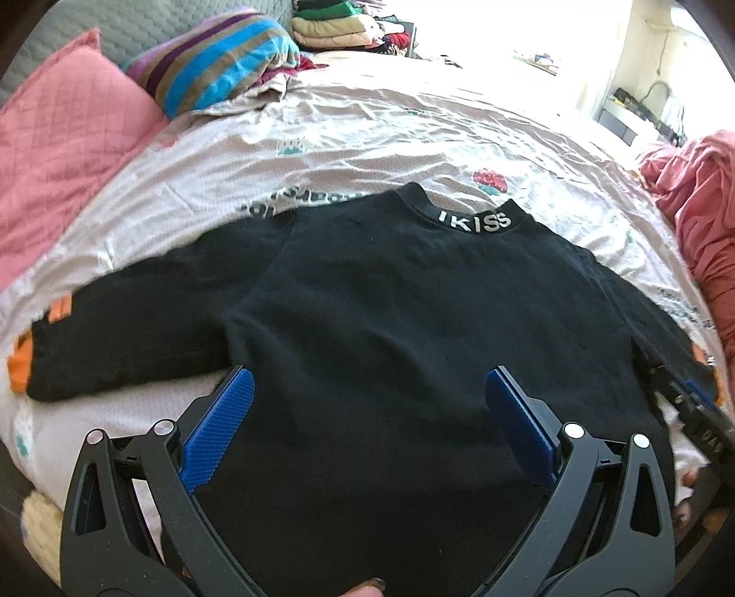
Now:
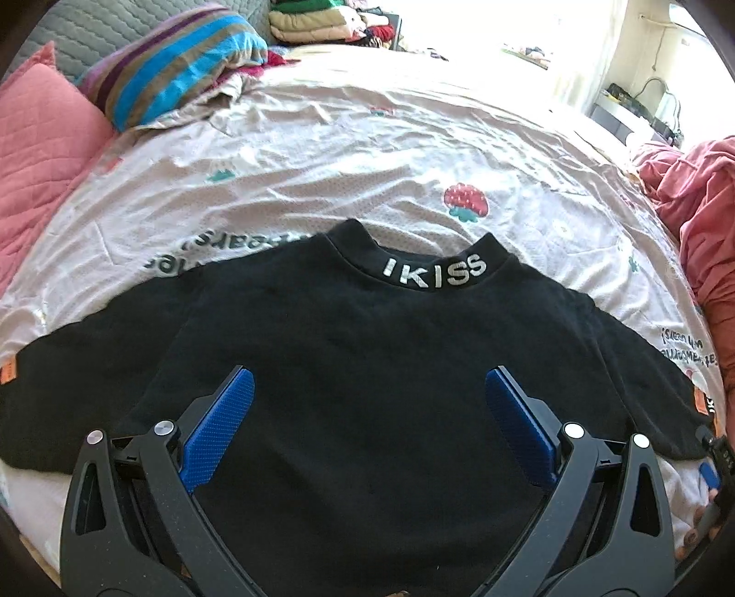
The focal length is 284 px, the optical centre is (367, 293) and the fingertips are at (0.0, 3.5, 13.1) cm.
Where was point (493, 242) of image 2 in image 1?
[514, 205]
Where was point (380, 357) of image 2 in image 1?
[444, 270]
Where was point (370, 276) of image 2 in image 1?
[430, 220]
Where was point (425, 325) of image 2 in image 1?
[472, 253]
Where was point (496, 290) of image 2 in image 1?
[519, 237]
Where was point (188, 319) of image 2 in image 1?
[290, 241]
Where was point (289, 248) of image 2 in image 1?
[369, 198]
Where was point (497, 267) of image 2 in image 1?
[518, 222]
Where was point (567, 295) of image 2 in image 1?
[572, 247]
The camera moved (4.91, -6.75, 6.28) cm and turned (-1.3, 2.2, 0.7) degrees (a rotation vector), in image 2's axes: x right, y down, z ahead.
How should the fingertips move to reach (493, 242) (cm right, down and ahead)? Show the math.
Match in image 1: (514, 205)
Lens distortion: too large to triangulate
Depth ≈ 23.5 cm
Right of the camera ≈ 11.4 cm
Down from the camera ≈ -4.6 cm
Offset = (right, down, depth) − fingertips = (11.4, -4.6, 23.5) − (0.0, 3.5, 13.1) = (11.4, -8.1, 10.4) cm
Between the fingers? no
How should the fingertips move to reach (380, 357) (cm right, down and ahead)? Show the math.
Match in image 1: (444, 270)
Lens distortion: small
With the camera's turn undone = (444, 270) rotated by (1.3, -2.2, -0.7) degrees = (432, 263)
Disparity in y = 263 − 357 = -94 px
Pixels from centre = 263 − 293 = -30 px
Depth = (focal length × move down − pixels from centre × move ahead) / disparity = (284 × (-6.75) − (-30) × 6.28) / (-94) = (-1917 − (-188.4)) / (-94) = -1728.6 / (-94) = 18.4 cm
Right of the camera ≈ 0.9 cm
Down from the camera ≈ 4.3 cm
Offset = (right, down, depth) − fingertips = (0.9, 4.3, 18.4) − (0.0, 3.5, 13.1) = (0.9, 0.8, 5.3) cm
Between the fingers? no
